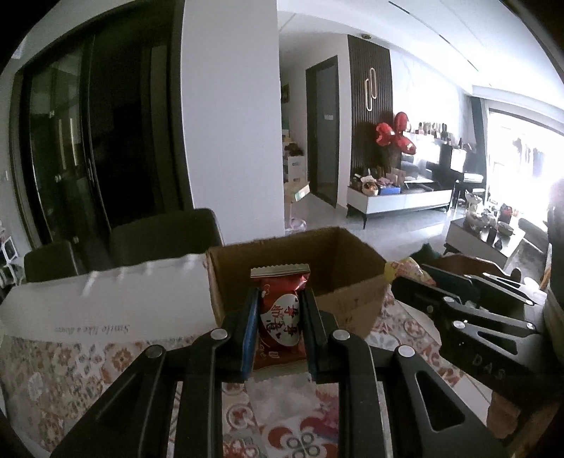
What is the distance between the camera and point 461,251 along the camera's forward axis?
56.18 inches

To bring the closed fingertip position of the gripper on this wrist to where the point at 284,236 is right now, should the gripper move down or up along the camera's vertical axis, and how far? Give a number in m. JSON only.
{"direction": "up", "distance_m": 0.039}

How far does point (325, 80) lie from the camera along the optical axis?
243.6 cm

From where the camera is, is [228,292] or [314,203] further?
[314,203]

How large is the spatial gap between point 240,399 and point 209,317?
0.604ft

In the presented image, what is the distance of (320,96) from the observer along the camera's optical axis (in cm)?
269.9

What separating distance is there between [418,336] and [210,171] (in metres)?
1.267

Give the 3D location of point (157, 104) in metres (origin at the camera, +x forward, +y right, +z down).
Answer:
(1.023, -0.779, -0.868)

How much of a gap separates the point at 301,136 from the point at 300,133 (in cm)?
7.0

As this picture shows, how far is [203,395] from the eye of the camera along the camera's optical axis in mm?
51

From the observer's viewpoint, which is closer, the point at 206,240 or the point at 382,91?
the point at 206,240

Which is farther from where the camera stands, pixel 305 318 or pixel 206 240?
pixel 206 240

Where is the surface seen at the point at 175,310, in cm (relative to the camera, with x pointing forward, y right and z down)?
(40.4, -22.1, 14.9)

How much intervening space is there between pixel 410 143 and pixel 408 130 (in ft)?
1.475

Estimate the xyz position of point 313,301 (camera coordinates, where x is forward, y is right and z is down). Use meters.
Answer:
(0.109, 0.018, 0.032)

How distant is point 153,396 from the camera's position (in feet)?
0.158

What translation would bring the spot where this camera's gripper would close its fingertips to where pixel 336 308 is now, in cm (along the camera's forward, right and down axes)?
(11.5, 6.9, 4.7)

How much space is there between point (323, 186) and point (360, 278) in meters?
3.093

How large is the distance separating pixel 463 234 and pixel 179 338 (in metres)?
2.087

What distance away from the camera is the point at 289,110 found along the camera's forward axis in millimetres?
3529

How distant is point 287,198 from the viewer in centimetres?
192.6

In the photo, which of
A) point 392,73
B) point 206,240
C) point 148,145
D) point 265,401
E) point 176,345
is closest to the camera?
point 265,401

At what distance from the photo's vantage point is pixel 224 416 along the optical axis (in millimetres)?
219

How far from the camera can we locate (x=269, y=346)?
10.4cm

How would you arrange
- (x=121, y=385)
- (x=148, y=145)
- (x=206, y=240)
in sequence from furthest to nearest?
(x=148, y=145) > (x=206, y=240) > (x=121, y=385)

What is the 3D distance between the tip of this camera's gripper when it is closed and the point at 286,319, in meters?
0.026

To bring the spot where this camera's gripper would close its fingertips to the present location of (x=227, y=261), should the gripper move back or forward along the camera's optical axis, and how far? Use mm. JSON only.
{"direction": "forward", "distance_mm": 202}
